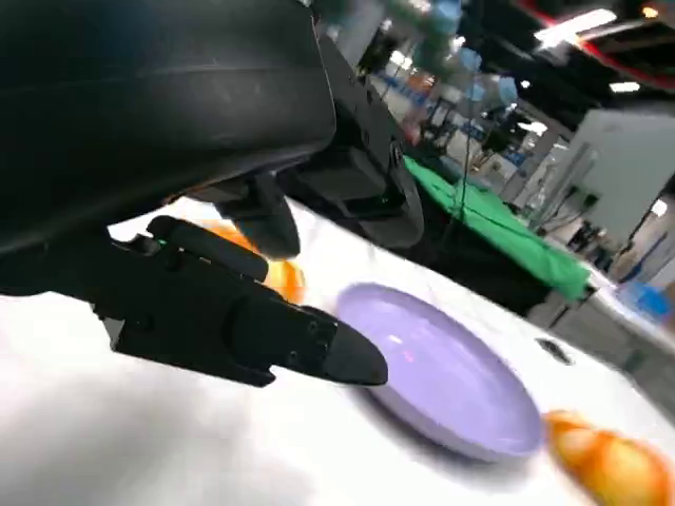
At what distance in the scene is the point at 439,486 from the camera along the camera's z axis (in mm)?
253

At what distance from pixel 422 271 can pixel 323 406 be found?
16.73 inches

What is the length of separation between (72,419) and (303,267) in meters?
0.278

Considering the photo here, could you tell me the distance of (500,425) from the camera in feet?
1.134

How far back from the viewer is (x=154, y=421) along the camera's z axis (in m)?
0.193

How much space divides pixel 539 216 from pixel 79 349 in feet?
5.056

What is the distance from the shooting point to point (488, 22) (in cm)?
428.3

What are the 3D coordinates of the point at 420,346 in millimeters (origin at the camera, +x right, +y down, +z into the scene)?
(74, 88, 399)

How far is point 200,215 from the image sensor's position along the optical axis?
1.364 ft

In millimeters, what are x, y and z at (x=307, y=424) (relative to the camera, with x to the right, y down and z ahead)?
(-21, 100, 243)

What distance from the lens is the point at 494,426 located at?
34.2 cm

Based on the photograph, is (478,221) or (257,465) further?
(478,221)

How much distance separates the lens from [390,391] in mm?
271

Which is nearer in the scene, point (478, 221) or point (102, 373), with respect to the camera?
point (102, 373)

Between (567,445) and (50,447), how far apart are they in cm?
36.6

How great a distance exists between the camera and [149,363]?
0.221 metres

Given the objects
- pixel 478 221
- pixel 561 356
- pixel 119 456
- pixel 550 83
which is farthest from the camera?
pixel 550 83

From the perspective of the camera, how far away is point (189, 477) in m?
0.178

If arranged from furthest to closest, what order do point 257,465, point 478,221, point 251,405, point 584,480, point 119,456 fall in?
point 478,221
point 584,480
point 251,405
point 257,465
point 119,456

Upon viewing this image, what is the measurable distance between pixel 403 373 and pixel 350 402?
0.076 metres

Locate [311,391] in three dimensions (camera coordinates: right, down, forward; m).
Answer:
(-0.020, 0.089, 0.269)

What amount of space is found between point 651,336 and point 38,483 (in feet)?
3.824

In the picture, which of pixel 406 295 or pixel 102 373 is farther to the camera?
pixel 406 295
